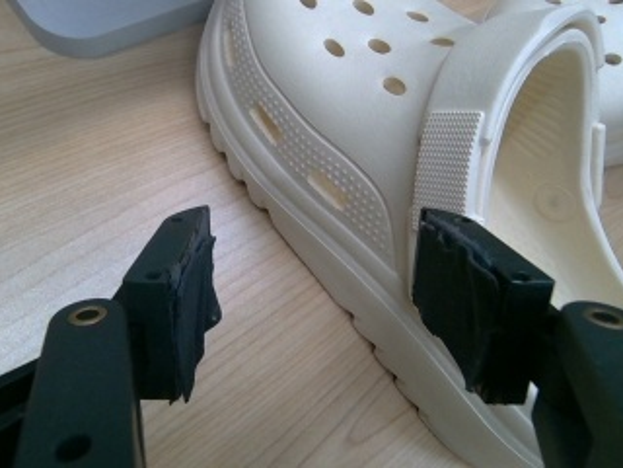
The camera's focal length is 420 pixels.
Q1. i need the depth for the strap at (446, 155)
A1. Its depth is about 12.6 cm.

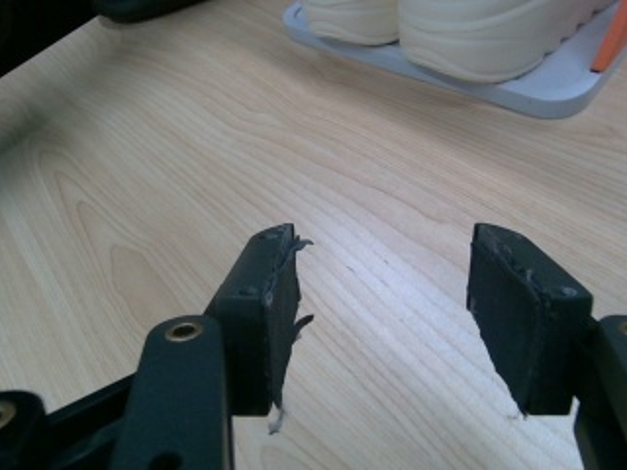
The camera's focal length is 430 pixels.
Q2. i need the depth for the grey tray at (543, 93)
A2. Its depth is about 21.7 cm.

